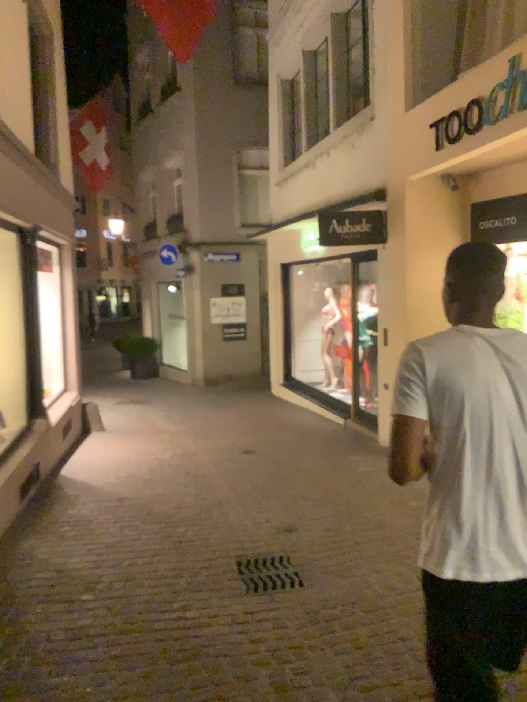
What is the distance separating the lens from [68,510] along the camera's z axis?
4.72m

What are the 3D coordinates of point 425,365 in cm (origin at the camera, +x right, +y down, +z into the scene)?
(42, 6, 153)

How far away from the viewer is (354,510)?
4617 mm

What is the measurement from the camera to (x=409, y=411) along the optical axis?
156 centimetres

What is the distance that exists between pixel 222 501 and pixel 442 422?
11.9ft

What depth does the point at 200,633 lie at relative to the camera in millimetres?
2932

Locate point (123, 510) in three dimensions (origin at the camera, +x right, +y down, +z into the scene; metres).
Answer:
(-1.11, 1.33, 4.72)

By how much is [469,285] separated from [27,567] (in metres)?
3.29

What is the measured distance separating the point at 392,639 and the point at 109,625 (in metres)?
1.41

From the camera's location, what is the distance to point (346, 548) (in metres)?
3.92

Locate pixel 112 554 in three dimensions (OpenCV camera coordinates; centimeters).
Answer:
(-99, 139, 390)

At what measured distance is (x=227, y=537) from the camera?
418 cm

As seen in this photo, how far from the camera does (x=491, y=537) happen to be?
1.50 meters

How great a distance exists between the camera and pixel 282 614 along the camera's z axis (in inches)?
123

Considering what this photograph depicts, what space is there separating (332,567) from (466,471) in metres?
2.40

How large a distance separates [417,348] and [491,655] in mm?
953

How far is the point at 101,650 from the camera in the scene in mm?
2793
